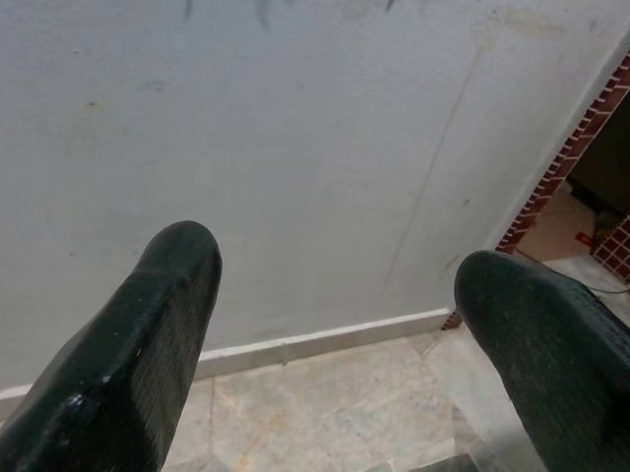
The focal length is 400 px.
[INFO] lens-to-spot at column 381, row 333 distance: 1082 mm
[INFO] lens-to-spot at column 358, row 383 distance: 1003 mm
[INFO] lens-to-spot at column 426, row 73 distance: 611 mm
[INFO] lens-to-spot at column 16, row 37 distance: 412 mm
[INFO] lens-to-spot at column 285, row 119 distance: 578 mm
